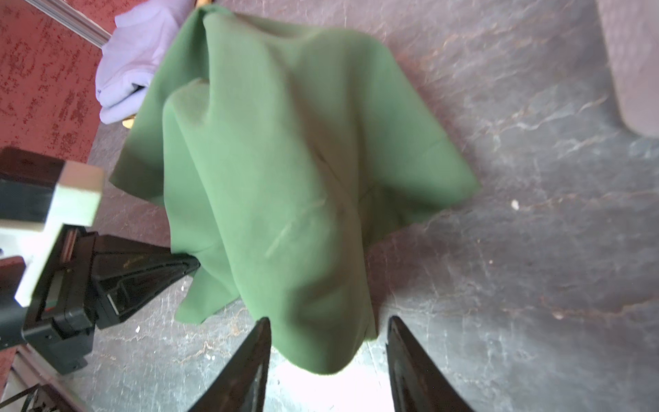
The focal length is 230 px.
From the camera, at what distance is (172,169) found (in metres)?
0.170

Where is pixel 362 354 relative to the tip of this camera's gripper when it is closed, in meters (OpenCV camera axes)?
(0.030, 0.062, 0.086)

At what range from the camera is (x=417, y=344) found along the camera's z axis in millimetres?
77

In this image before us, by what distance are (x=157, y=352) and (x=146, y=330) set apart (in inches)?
1.49

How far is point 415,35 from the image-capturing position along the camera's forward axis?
0.738 ft

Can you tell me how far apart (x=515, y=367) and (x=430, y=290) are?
0.191 feet

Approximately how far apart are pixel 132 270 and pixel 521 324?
0.932ft

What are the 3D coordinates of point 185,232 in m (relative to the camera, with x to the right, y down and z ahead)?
(-0.124, 0.028, 0.206)

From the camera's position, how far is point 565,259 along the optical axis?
14.1cm

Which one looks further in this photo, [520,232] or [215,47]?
[520,232]

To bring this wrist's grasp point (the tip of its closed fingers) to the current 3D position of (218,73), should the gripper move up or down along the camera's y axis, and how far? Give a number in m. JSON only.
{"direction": "up", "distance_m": 0.106}

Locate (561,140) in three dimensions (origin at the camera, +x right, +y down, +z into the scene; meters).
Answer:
(0.158, -0.037, 0.155)

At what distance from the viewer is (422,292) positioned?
17.2 cm

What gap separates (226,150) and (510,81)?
0.210 m

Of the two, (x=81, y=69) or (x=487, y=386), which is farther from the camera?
(x=81, y=69)

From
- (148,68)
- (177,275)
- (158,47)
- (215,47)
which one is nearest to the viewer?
(215,47)

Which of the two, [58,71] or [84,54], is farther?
[84,54]

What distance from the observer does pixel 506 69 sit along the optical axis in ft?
0.592

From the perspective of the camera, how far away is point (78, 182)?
14.4cm

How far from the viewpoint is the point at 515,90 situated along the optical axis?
17.4 centimetres

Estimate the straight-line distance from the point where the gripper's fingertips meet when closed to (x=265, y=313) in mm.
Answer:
37

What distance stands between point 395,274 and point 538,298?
86 mm

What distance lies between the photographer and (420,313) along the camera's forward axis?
0.169 m

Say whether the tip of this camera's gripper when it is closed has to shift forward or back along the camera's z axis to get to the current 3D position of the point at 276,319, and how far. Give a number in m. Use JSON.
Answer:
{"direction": "forward", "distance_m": 0.020}

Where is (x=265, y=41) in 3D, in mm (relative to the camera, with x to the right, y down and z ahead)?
(-29, -70, 110)

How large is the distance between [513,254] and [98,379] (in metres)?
0.536

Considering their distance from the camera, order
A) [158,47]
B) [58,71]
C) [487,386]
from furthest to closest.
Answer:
[58,71] → [158,47] → [487,386]
